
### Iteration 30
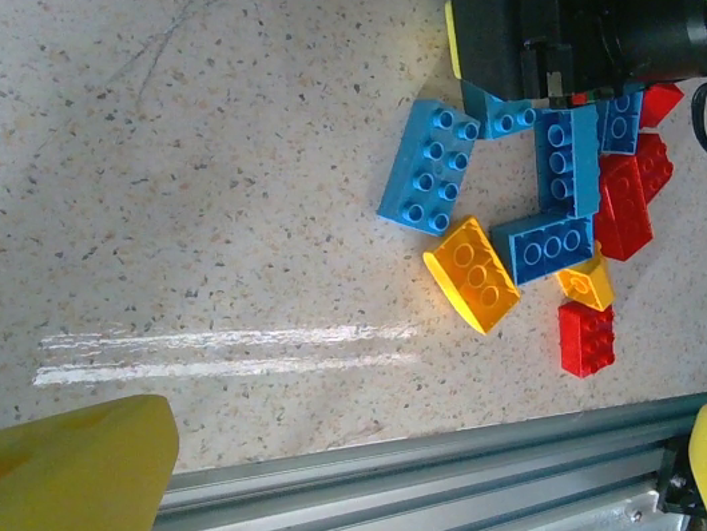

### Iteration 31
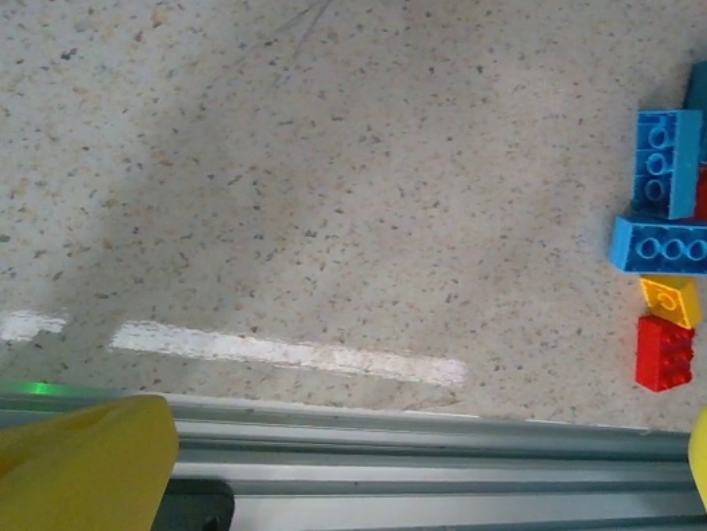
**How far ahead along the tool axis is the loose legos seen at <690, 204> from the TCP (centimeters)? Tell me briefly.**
Around 22.1 centimeters to go.

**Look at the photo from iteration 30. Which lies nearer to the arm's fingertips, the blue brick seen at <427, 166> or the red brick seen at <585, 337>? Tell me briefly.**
It's the blue brick.

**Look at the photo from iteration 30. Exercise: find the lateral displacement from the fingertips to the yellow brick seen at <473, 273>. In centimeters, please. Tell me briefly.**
For the yellow brick seen at <473, 273>: 2.3 centimeters right.

